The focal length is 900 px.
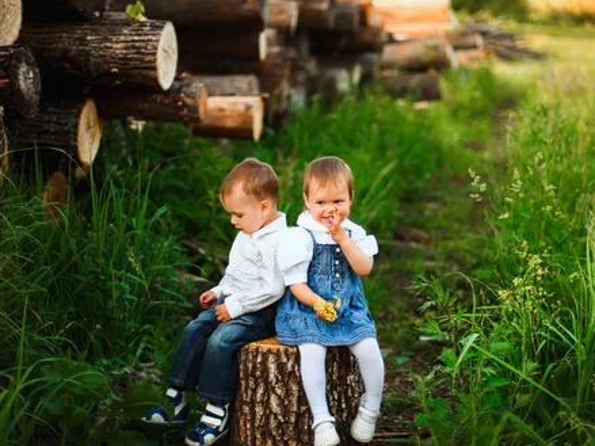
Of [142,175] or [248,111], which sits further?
[248,111]

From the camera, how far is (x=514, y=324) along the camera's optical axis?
11.5ft

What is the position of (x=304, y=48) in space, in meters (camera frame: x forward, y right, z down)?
(9.70, 0.07, -1.90)

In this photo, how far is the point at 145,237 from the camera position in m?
4.57

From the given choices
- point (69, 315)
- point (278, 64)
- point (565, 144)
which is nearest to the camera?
point (69, 315)

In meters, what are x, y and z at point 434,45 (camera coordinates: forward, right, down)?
(12.97, 1.99, -2.59)

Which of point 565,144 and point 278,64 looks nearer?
point 565,144

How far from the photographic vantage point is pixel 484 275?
4.96 meters

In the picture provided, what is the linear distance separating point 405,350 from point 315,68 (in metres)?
5.78

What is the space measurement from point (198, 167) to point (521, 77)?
1078 centimetres

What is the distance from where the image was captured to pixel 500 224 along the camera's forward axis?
512 centimetres

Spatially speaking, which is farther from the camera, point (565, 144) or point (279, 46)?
point (279, 46)

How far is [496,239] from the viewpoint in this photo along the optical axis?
16.7 ft

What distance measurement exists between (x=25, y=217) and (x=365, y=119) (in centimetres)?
526

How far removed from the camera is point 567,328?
144 inches

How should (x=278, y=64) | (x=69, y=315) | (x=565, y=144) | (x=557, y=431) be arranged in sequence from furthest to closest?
(x=278, y=64)
(x=565, y=144)
(x=69, y=315)
(x=557, y=431)

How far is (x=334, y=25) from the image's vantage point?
1022 cm

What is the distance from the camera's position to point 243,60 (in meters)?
7.68

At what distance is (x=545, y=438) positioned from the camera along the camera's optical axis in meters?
3.29

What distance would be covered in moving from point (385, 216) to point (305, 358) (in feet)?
12.3

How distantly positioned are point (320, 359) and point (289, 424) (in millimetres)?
289

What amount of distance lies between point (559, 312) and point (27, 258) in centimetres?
229

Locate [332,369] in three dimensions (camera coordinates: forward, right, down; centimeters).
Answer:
(333, 13, 54)
